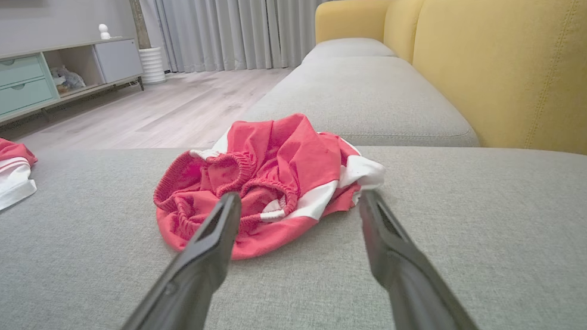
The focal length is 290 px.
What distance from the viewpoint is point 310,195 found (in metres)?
0.252

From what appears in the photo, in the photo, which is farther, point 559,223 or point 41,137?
point 41,137

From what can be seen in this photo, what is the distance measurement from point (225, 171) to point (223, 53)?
12.592ft

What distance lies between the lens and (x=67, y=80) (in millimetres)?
2319

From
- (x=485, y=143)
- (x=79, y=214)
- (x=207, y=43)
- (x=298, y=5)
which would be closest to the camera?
(x=79, y=214)

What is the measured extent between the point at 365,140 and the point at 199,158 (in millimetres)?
409

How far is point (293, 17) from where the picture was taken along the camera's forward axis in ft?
11.369

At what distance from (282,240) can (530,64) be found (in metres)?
0.575

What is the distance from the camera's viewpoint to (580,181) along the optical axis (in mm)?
322

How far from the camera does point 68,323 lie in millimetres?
197

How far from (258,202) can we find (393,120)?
1.488 feet

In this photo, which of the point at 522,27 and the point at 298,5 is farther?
the point at 298,5

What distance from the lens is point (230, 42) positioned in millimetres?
3691

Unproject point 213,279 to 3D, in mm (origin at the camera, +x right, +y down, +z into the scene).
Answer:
(-22, 32, 80)

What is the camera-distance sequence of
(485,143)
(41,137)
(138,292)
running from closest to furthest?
(138,292)
(485,143)
(41,137)

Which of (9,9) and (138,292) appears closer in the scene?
(138,292)

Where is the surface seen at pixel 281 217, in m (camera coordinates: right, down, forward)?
(-0.010, 0.044, 0.243)

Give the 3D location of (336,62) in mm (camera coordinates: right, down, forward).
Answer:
(186, -443, 1289)

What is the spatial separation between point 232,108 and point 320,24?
127.7 centimetres

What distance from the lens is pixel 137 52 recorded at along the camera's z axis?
284.1 cm

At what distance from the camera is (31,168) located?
0.453 meters

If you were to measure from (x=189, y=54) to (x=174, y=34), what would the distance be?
0.289 meters

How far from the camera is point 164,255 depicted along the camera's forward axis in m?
0.245
